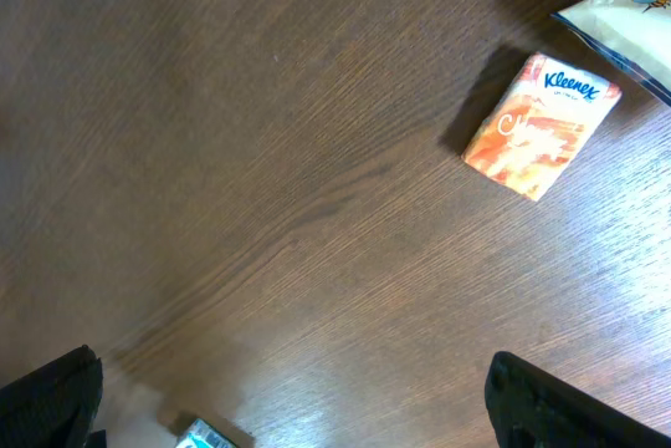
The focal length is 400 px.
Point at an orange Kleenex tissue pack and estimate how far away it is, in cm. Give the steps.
Pixel: (557, 105)
Endpoints: (505, 98), (578, 150)
Size in pixels = sqrt((578 - 505)^2 + (150 - 98)^2) = 90 px
Physical size: about 5.2 cm
Distance = focal length * physical size / size in pixels = 400 * 5.2 / 90 = 23.1 cm
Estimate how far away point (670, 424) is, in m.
0.31
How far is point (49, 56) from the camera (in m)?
0.34
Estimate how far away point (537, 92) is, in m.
0.23
